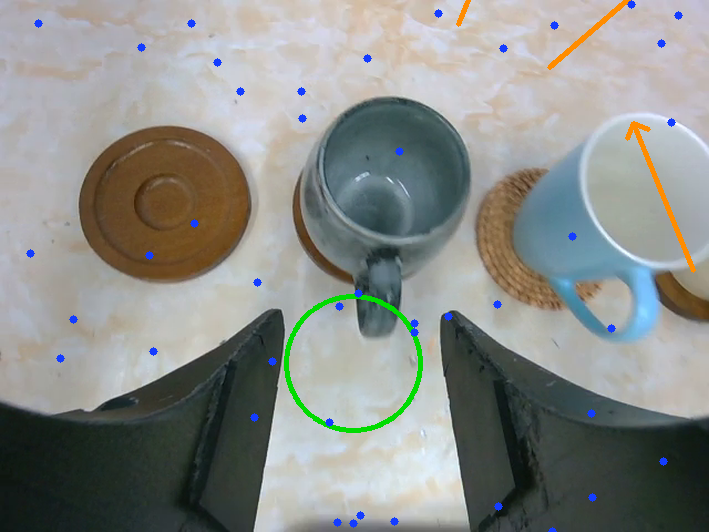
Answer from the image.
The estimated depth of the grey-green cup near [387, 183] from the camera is 297 millimeters.
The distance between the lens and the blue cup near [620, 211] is 267 millimeters.
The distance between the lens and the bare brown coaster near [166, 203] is 293 millimeters.
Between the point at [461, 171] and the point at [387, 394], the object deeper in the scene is the point at [387, 394].
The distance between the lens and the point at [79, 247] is 286 millimeters.
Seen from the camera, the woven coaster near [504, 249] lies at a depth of 313 millimeters.
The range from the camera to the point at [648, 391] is 309 millimeters.
